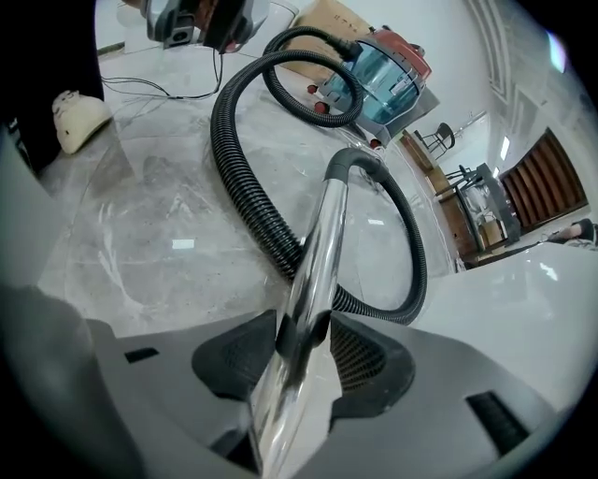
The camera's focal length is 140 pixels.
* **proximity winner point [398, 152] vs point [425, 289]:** point [425, 289]
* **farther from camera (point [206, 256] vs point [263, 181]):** point [263, 181]
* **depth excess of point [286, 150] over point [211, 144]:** 87 millimetres
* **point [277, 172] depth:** 216 millimetres
